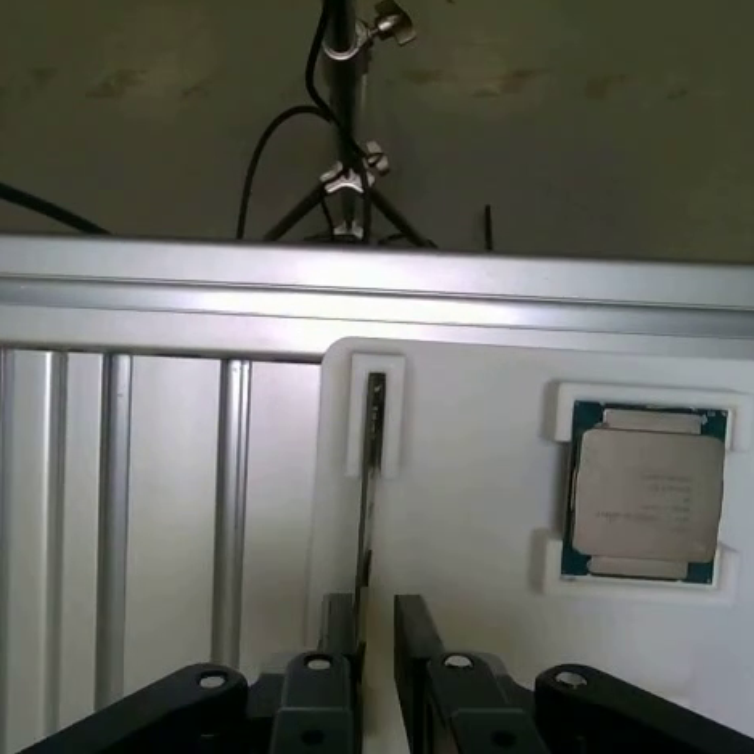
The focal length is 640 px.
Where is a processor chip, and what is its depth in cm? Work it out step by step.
Location: (645, 481)
Endpoints: (639, 577), (650, 407)
Apparent span = √((650 - 639)² + (577 - 407)²) = 170 px
Physical span ≈ 5.1 cm
Distance = focal length × physical span / apparent span = 640 × 5.1 / 170 = 19.2 cm
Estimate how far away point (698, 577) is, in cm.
18.7
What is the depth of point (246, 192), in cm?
104.7
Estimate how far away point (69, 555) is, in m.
0.212
